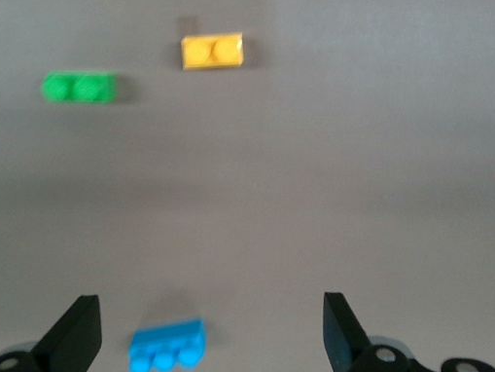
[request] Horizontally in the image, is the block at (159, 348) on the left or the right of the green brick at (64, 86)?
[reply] right
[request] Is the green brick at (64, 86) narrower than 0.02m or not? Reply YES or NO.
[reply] NO
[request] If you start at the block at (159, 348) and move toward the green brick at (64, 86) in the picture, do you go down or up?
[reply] up
